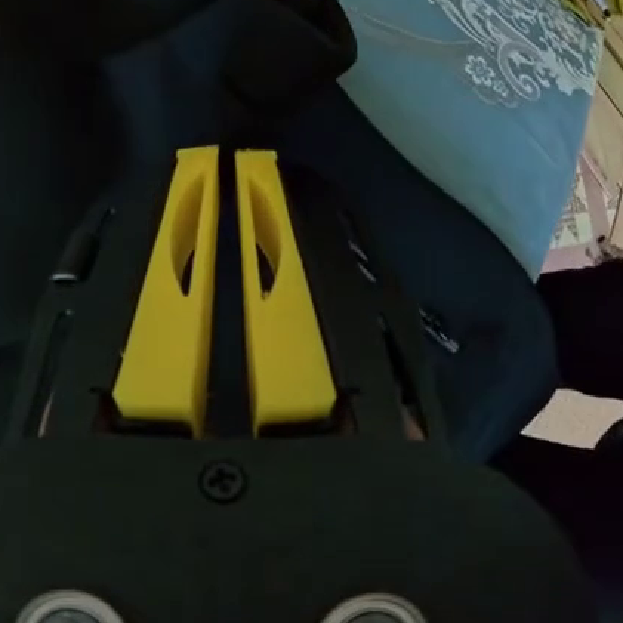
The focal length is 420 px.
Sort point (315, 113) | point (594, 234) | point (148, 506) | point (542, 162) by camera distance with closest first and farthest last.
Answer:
point (148, 506)
point (315, 113)
point (542, 162)
point (594, 234)

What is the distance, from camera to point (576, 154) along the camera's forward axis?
0.469 meters

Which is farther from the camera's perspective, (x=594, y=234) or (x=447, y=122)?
(x=594, y=234)

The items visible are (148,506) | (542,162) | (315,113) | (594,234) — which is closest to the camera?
(148,506)

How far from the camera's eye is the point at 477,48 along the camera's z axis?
418 mm

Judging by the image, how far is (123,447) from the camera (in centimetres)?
5.7

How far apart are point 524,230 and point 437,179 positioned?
125mm

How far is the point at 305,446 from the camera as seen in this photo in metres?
0.063

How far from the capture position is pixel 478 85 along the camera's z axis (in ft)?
1.357

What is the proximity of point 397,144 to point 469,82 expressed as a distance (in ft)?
0.470

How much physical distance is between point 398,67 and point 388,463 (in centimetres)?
41.9

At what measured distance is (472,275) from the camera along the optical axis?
0.365 m

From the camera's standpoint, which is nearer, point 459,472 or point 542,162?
point 459,472

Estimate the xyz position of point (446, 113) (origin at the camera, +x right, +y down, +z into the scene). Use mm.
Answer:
(149, -194, 394)

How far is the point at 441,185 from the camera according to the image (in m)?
0.386

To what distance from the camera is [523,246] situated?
0.425 metres

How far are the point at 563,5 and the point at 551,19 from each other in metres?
0.075

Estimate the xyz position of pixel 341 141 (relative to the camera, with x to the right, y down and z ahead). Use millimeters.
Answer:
(28, -139, 328)

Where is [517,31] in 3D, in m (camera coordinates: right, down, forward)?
(0.302, -0.341, 0.446)

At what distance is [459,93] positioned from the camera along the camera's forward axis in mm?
402

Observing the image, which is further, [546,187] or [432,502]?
[546,187]

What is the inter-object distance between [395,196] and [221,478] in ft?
1.041

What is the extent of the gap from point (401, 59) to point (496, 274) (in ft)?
0.771
